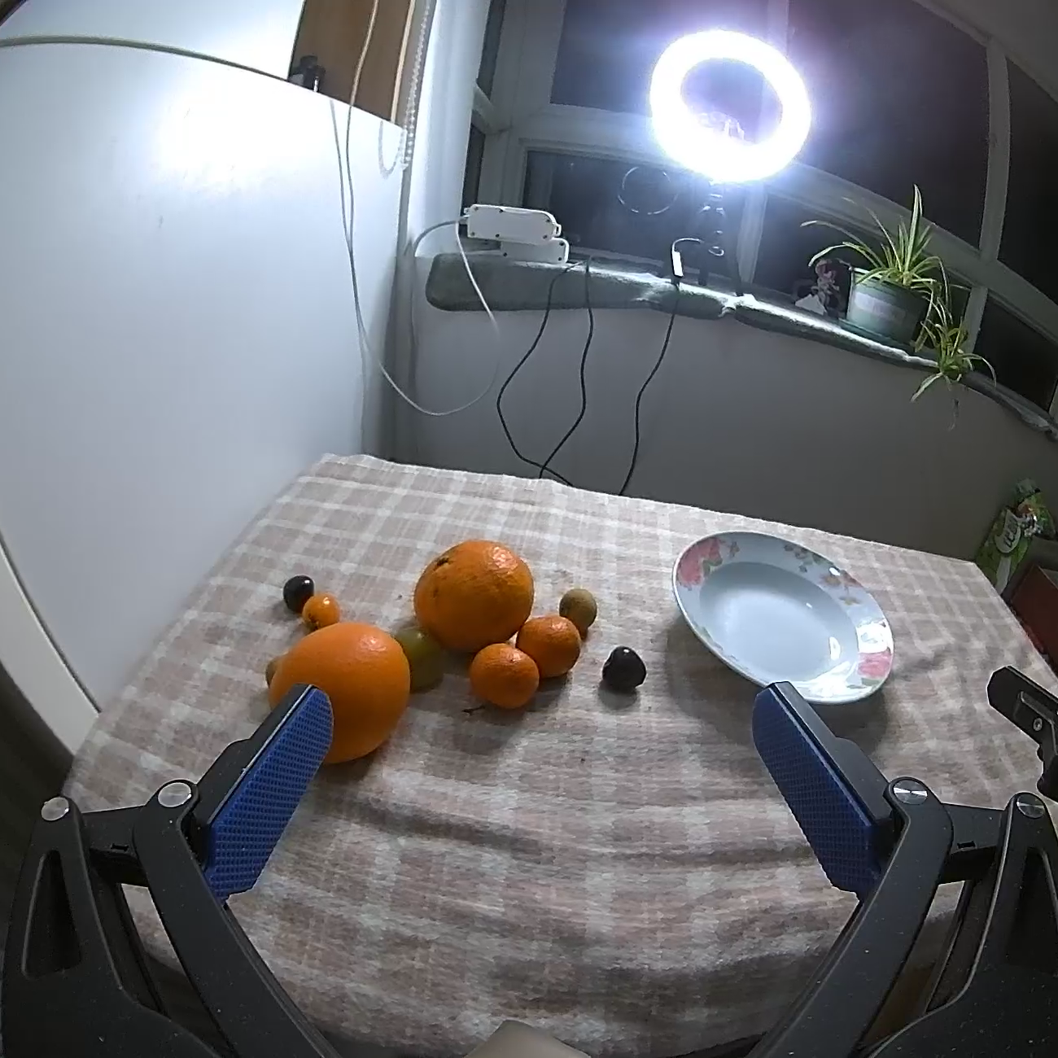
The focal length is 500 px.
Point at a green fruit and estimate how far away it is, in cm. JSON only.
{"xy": [422, 655], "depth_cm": 27.0}
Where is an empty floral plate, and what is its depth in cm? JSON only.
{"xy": [785, 614], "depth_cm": 35.3}
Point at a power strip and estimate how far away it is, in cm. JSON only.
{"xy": [513, 224], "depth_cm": 59.6}
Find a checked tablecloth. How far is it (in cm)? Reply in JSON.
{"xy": [553, 814], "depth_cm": 21.7}
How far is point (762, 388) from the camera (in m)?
0.668
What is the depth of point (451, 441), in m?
0.749
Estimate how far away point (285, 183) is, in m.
0.315
